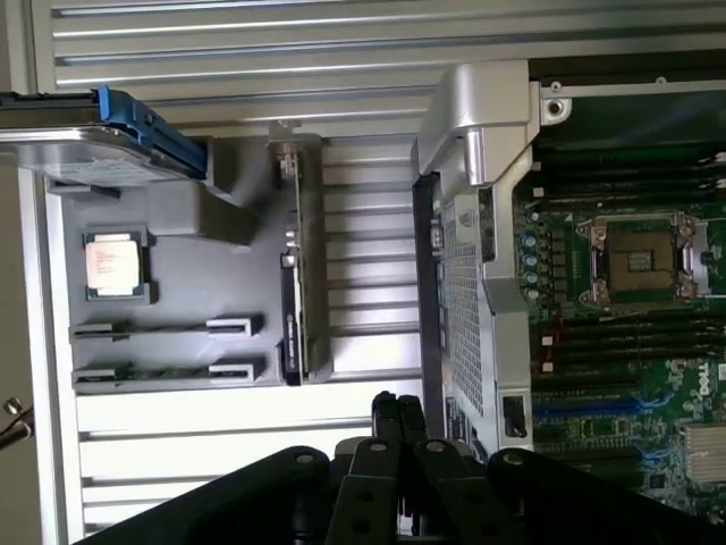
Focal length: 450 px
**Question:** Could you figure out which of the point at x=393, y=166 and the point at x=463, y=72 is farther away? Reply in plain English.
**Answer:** When the point at x=393, y=166 and the point at x=463, y=72 are compared by camera distance, the farther is the point at x=393, y=166.

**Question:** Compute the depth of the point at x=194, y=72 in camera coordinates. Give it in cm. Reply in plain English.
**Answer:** Along the camera's viewing axis, the point at x=194, y=72 is 37.5 centimetres out.

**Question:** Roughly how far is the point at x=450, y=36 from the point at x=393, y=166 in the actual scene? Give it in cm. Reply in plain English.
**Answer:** The point at x=393, y=166 lies at a distance from the point at x=450, y=36 of about 11.8 centimetres.

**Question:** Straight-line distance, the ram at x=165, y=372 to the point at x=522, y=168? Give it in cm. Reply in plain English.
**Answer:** The point at x=522, y=168 lies at a distance from the ram at x=165, y=372 of about 31.0 centimetres.

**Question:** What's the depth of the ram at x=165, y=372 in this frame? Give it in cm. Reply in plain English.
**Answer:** From where the picture was taken, the ram at x=165, y=372 is about 36.5 centimetres away.

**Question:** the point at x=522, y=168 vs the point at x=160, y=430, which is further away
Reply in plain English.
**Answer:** Comparing the point at x=160, y=430 and the point at x=522, y=168, the more distant object is the point at x=160, y=430.

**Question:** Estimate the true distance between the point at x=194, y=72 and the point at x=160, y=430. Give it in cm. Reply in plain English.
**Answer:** A straight line from the point at x=194, y=72 to the point at x=160, y=430 would be 30.6 centimetres long.

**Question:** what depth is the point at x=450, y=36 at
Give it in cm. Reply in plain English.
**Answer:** The distance between the lens and the point at x=450, y=36 is 36.9 centimetres.

